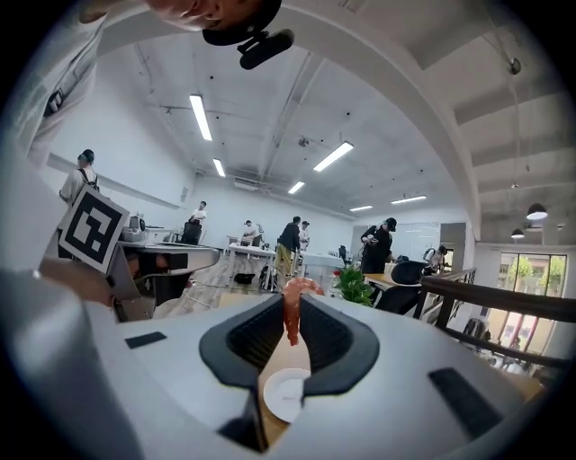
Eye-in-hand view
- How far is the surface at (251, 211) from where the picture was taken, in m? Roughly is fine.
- 5.83m.
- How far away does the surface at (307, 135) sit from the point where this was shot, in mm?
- 3013mm.
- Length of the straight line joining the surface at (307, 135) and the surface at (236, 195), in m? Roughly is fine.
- 3.99m.
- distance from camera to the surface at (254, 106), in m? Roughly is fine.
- 2.14m.
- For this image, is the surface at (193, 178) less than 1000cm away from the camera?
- Yes.
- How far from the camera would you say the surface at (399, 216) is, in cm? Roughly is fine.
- 471cm.
